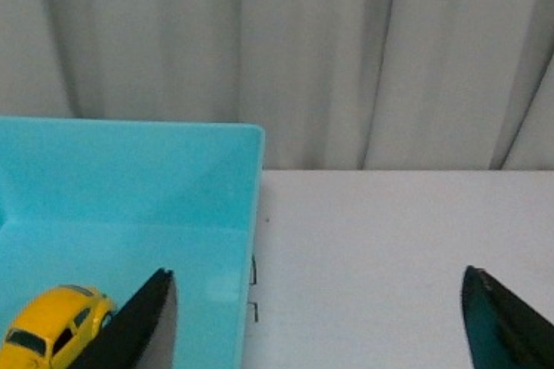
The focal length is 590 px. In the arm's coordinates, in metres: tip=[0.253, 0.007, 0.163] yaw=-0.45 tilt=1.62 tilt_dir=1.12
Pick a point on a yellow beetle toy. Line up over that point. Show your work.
Yellow beetle toy: pixel (37, 348)
Spot straight below the gripper: below the image
Offset right in the image ≈ -0.135 m
Offset up in the image ≈ 0.181 m
Image right, in the arm's axes = (cos(yaw), sin(yaw)) = (cos(-0.45), sin(-0.45)) = (0.900, -0.435)
Image up, in the arm's axes = (-sin(yaw), cos(yaw)) = (0.435, 0.900)
Move = offset right × image right + offset up × image up = -0.135 × (0.900, -0.435) + 0.181 × (0.435, 0.900) = (-0.043, 0.222) m
New position = tip + move = (0.253, 0.007) + (-0.043, 0.222) = (0.210, 0.229) m
Length of the move = √((-0.043)² + 0.222²) = 0.226 m
Lined up before the move (within 0.02 m)? 0.226 ≥ 0.02, so no
